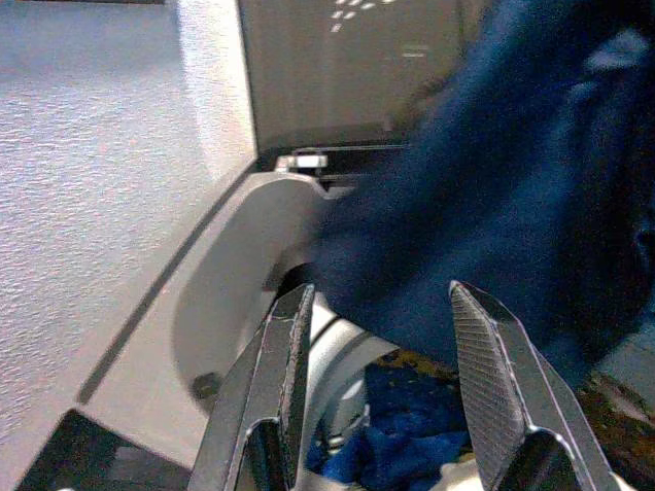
From the viewpoint of this photo, point [112, 468] is 16 cm away.
Going straight from point [112, 468] to point [282, 93] covers 32 cm.
Between point [403, 445] and point [261, 419], the one closer to the camera is point [261, 419].
Point [276, 176] lies at roughly 38 cm from the camera.
Measured from the camera, point [54, 236] is 37 cm away.
In this image, the depth of point [273, 165] is roughly 40 cm.
The camera sees point [282, 93] at a depth of 38 cm.
